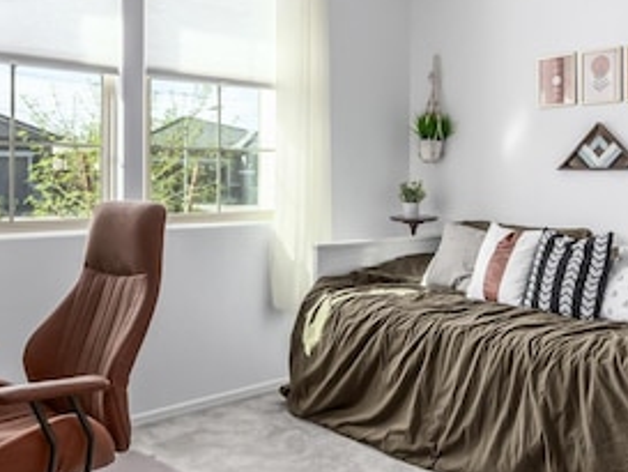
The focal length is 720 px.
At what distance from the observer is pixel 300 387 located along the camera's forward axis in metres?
3.66

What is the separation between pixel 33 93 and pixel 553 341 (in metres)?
2.44

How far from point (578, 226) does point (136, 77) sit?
7.82ft

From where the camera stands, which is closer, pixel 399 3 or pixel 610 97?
pixel 610 97

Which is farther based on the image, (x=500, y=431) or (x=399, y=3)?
(x=399, y=3)

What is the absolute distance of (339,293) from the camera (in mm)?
3650

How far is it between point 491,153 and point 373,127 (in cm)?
75

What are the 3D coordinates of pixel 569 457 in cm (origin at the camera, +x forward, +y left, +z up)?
(252, -90, -77)

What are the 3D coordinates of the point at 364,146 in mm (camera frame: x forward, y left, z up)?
(4393, -325, 564)

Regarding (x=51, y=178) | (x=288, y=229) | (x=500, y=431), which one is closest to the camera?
(x=500, y=431)

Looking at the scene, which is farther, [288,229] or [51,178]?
[288,229]

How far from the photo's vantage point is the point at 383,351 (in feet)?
10.8

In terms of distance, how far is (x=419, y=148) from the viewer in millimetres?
4435

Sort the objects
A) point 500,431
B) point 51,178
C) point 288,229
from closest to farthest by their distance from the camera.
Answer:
point 500,431, point 51,178, point 288,229

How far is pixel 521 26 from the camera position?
3907 mm

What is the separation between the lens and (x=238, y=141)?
3958 mm

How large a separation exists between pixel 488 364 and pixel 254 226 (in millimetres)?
1614

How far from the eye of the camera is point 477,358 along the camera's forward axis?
288 centimetres

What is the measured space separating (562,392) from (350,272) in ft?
5.38

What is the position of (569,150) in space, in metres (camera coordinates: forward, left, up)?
(3.74, -1.39, 0.46)

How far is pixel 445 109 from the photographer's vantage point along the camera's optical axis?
440 centimetres

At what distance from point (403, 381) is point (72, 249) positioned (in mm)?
1579

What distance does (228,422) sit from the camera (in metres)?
3.62
